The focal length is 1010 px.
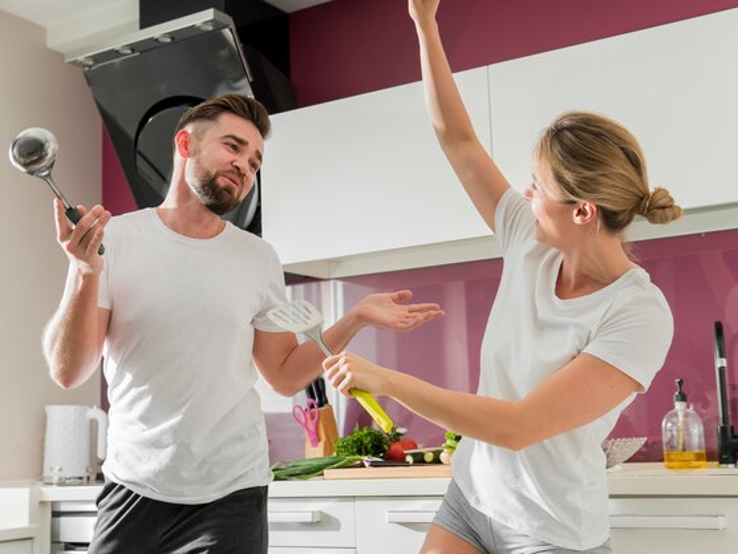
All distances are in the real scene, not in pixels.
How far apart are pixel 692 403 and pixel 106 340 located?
170cm

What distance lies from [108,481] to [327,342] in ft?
1.68

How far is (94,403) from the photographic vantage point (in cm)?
409

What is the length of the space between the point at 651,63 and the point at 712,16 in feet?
0.61

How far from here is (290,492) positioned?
2.78m

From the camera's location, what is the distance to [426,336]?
10.9 feet

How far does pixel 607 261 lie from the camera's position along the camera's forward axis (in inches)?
66.6

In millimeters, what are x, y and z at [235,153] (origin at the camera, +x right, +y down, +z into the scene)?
(-283, -261, 2135)

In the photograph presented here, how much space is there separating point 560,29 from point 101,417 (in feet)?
6.95

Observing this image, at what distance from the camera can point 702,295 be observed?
2874mm

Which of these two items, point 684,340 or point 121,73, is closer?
point 684,340

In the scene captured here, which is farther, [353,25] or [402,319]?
[353,25]

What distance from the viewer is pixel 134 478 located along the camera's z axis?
6.21ft

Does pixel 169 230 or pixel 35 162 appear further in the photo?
pixel 169 230

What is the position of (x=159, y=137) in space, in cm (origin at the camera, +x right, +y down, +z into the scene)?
(-72, -48, 346)

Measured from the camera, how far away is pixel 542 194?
1.70 m

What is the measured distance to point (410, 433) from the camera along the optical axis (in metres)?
3.30

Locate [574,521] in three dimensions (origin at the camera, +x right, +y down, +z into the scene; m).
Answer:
(0.32, 0.39, 1.59)

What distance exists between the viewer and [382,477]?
2.65 m

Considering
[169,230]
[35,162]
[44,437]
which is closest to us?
[35,162]

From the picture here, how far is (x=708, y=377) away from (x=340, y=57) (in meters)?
1.72

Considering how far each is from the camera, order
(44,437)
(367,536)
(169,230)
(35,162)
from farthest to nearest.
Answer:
(44,437)
(367,536)
(169,230)
(35,162)

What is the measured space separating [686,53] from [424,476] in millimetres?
1291
